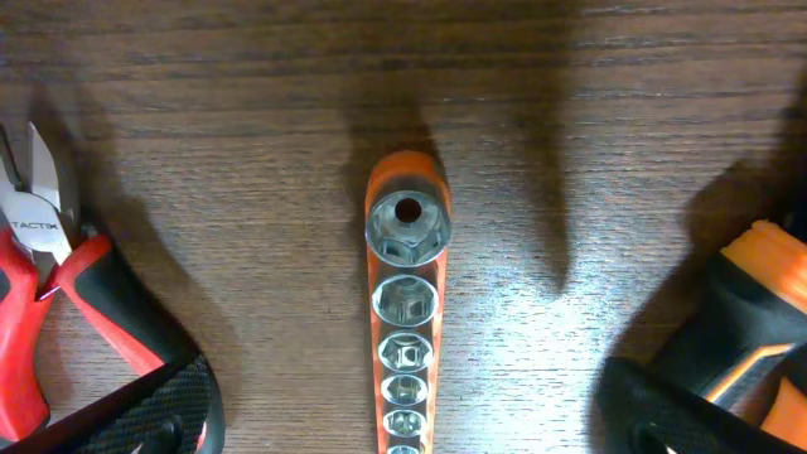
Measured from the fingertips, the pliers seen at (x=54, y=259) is 0.086 meters away.
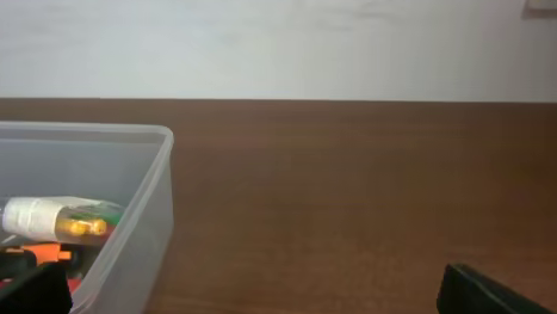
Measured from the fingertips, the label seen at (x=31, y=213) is 0.265 meters away.
